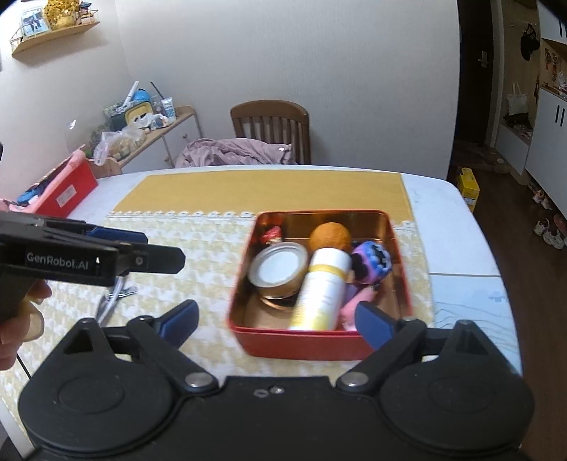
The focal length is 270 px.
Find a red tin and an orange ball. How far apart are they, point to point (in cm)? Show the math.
Red tin: at (301, 342), depth ≈ 23.7 cm
Orange ball: at (330, 236), depth ≈ 31.9 cm
Difference in the image plane ≈ 11.0 cm
Depth difference = 31.9 - 23.7 = 8.2 cm
Distance = √(difference in the image plane² + depth difference²) = √(11.0² + 8.2²) = 13.7 cm
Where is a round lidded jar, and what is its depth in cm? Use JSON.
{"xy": [278, 268], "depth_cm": 32.1}
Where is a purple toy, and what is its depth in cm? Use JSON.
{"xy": [372, 261], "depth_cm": 28.1}
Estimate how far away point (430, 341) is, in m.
0.073
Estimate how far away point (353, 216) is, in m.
0.349
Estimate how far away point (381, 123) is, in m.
1.054
